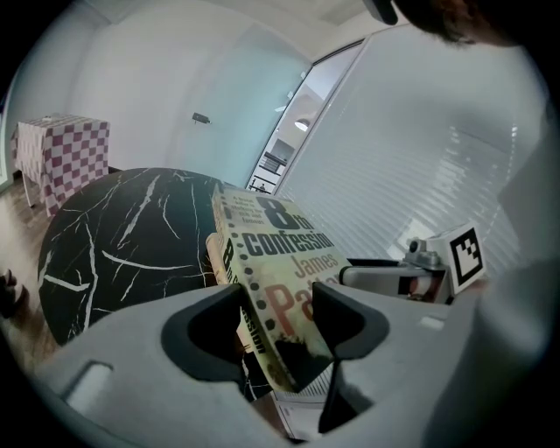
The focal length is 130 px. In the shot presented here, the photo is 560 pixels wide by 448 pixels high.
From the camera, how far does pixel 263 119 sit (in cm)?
137.2

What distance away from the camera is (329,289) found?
0.264ft

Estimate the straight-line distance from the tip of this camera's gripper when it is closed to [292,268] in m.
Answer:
0.014

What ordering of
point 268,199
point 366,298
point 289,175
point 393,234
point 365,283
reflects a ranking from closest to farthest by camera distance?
point 366,298 → point 365,283 → point 268,199 → point 393,234 → point 289,175

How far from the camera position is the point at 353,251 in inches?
17.88

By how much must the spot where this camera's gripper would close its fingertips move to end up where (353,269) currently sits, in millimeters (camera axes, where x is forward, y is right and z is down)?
(23, 71, -1)

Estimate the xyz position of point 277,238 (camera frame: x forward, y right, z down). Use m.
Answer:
(0.131, -0.004, 0.015)

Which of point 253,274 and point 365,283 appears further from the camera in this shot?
point 365,283

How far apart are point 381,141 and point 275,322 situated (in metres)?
0.629

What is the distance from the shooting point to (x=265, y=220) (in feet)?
0.455

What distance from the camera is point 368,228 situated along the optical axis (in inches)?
16.52

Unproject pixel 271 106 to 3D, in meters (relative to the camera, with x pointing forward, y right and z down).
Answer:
(1.306, -0.128, -1.442)

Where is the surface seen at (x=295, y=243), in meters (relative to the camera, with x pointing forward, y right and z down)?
(0.135, 0.014, 0.021)

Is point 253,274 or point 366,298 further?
point 253,274

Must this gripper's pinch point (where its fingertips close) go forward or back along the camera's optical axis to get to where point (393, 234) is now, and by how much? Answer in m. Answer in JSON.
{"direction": "forward", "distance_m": 0.238}

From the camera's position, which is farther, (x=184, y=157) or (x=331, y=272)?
(x=184, y=157)

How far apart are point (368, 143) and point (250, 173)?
1540mm

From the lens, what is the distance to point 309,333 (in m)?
0.082

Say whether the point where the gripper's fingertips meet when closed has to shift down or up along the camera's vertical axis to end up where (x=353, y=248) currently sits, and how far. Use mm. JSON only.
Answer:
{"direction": "down", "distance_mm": 42}

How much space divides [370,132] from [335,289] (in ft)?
2.113

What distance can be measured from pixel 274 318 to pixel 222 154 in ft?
5.784

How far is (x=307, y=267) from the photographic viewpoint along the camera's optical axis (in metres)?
0.122

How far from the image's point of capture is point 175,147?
44.37 inches

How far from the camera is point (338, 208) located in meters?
0.543

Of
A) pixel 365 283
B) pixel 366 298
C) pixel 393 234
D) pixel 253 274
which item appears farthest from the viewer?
pixel 393 234

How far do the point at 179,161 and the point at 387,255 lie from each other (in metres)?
1.948

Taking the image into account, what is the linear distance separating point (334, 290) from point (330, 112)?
93.9 centimetres
